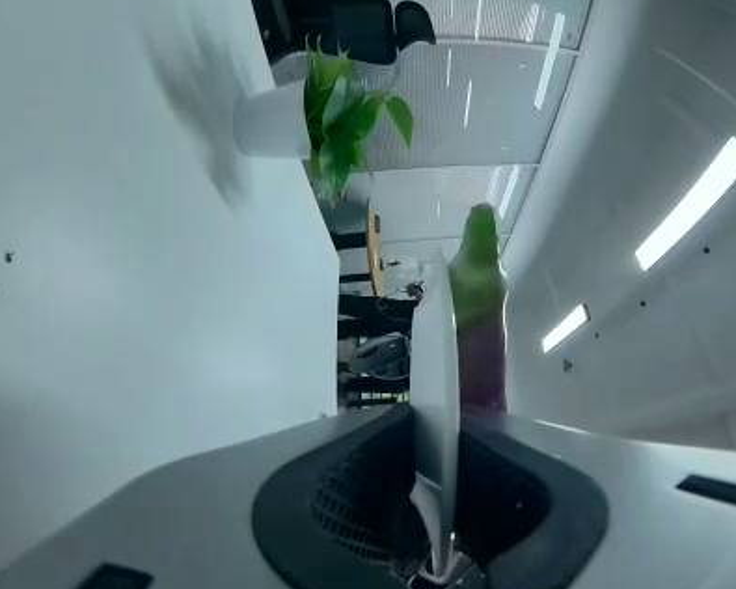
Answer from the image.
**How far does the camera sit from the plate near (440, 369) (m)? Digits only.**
0.094

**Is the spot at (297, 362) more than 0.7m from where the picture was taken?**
No.

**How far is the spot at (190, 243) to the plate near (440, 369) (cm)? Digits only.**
26.3

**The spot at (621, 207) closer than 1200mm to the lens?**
No.

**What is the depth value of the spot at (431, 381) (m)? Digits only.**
0.098

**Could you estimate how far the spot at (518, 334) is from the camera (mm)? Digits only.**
4151

